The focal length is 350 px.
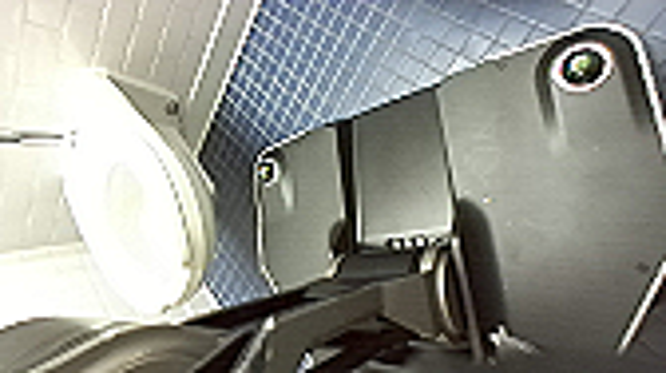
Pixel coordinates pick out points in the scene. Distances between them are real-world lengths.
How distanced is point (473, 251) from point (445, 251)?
0.08 metres

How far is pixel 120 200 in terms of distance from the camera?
910 millimetres

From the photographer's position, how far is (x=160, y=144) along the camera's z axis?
2.470ft

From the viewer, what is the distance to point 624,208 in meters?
0.39

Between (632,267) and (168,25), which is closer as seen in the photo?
(632,267)

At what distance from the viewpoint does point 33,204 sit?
1.04 m

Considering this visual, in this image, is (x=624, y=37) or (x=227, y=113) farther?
(x=227, y=113)

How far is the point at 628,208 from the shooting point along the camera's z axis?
0.39 m

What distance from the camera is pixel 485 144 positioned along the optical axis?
47.7 cm

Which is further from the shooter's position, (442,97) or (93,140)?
(93,140)

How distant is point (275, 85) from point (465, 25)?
1.893 feet

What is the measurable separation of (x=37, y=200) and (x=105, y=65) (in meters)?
0.47

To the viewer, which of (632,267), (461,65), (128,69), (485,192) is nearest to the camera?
(632,267)

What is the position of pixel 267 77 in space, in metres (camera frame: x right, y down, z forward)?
(-0.179, -0.360, 1.109)

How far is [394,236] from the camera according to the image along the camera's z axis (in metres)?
0.60

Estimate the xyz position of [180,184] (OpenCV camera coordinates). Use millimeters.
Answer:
(-302, -11, 729)

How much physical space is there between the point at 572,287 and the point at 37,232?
1.40 m

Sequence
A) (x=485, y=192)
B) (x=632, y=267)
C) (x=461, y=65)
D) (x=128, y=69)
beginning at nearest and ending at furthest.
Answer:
1. (x=632, y=267)
2. (x=485, y=192)
3. (x=461, y=65)
4. (x=128, y=69)

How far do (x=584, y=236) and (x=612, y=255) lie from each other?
3.3cm

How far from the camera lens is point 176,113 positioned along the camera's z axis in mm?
1160

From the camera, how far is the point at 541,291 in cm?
43.6

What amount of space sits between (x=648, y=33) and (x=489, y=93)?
352 millimetres

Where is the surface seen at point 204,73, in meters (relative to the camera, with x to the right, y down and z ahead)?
(-0.404, -0.394, 1.171)
